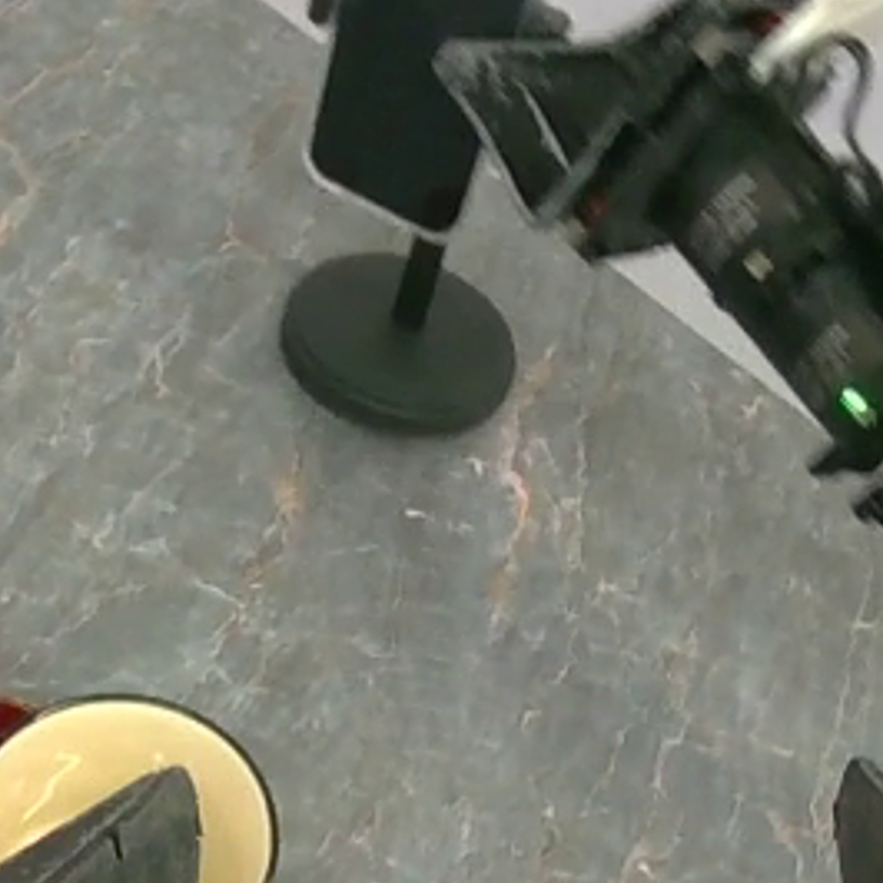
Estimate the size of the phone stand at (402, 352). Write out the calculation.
True size ≈ 10.4 cm
Opposite edges: (323, 263), (469, 426)
Size in pixels = sqrt((469 - 323)^2 + (426 - 263)^2) = 219 px
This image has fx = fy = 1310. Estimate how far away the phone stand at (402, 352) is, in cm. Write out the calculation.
Distance from the camera = focal length * true size / size in pixels = 1310 * 10.4 / 219 = 62.2 cm
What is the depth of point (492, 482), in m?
0.614
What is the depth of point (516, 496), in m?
0.616
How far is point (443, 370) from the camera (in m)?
0.611
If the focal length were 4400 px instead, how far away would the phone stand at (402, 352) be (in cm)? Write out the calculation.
Distance from the camera = focal length * true size / size in pixels = 4400 * 10.4 / 219 = 208.9 cm
